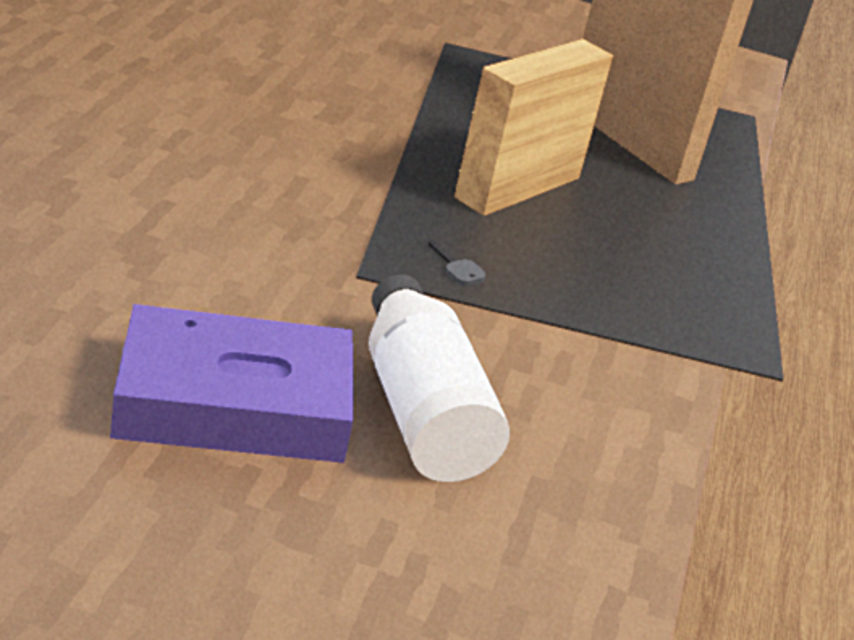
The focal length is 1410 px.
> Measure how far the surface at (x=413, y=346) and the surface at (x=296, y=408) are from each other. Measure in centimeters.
7.3cm
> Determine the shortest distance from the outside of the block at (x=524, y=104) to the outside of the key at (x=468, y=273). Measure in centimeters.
5.9cm
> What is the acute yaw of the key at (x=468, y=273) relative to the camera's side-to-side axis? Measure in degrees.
54 deg
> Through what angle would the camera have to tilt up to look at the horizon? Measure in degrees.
34 deg
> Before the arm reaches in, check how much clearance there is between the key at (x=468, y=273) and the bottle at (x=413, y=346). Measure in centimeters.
6.5cm
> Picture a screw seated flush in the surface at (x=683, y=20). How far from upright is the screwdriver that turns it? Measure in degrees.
90 deg
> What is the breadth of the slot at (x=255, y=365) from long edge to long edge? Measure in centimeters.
1.9cm
